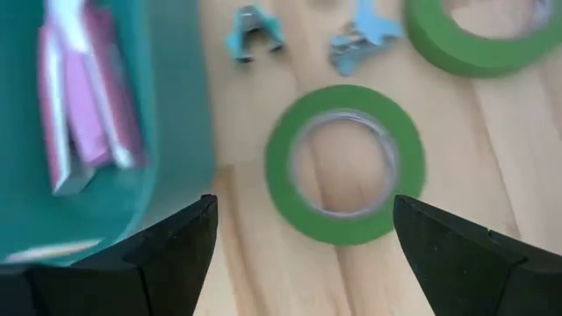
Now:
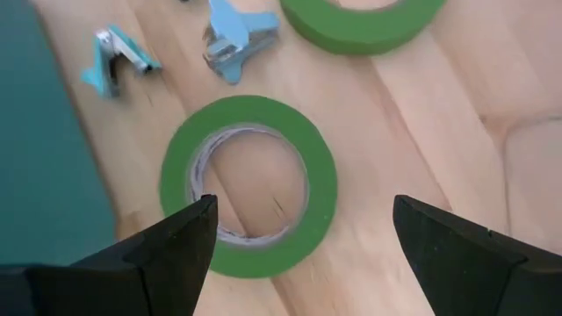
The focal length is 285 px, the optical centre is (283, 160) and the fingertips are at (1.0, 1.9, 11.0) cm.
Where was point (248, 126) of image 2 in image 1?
[354, 114]
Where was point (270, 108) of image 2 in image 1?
[380, 102]
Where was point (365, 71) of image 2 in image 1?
[466, 91]
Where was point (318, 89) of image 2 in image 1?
[419, 97]
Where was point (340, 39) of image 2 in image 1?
[456, 57]
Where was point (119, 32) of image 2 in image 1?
[261, 11]
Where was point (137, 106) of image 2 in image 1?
[257, 77]
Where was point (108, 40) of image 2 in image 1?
[249, 15]
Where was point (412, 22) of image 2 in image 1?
[526, 57]
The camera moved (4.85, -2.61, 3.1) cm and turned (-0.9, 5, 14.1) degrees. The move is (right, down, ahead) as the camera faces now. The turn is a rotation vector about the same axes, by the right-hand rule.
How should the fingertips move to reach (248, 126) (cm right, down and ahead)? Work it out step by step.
In image 1: (354, 114)
Lens distortion: small
Corrected for the turn = (354, 114) rotated by (0.9, -5, -14.1) degrees = (315, 97)
Disparity in x = 315 - 248 = 67 px
Pixels from centre = 315 - 283 = 32 px
Depth = (focal length × move right - pixels from centre × move ahead) / disparity = (285 × 4.85 - 32 × 3.1) / 67 = (1382.25 - 99.2) / 67 = 1283.05 / 67 = 19.1 cm
Right of the camera = (x - centre x) × depth / focal length = (248 - 283) × 19.1 / 285 = -2.3 cm
Down from the camera = (y - centre y) × depth / focal length = (126 - 160) × 19.1 / 285 = -2.3 cm
From the fingertips = (right, down, depth) - fingertips = (-2.3, -2.3, 19.1) - (1.0, 1.9, 11.0) = (-3.3, -4.2, 8.1) cm
Between the fingers? no
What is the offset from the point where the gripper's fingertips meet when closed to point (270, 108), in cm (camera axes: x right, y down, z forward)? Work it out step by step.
In image 1: (380, 102)
Lens distortion: small
Corrected for the turn = (380, 102) rotated by (0.9, -5, -14.1) degrees = (336, 80)
Disparity in x = 336 - 270 = 66 px
Pixels from centre = 336 - 283 = 53 px
Depth = (focal length × move right - pixels from centre × move ahead) / disparity = (285 × 4.85 - 53 × 3.1) / 66 = (1382.25 - 164.3) / 66 = 1217.95 / 66 = 18.5 cm
Right of the camera = (x - centre x) × depth / focal length = (270 - 283) × 18.5 / 285 = -0.8 cm
Down from the camera = (y - centre y) × depth / focal length = (108 - 160) × 18.5 / 285 = -3.4 cm
From the fingertips = (right, down, depth) - fingertips = (-0.8, -3.4, 18.5) - (1.0, 1.9, 11.0) = (-1.8, -5.3, 7.5) cm
Between the fingers? no
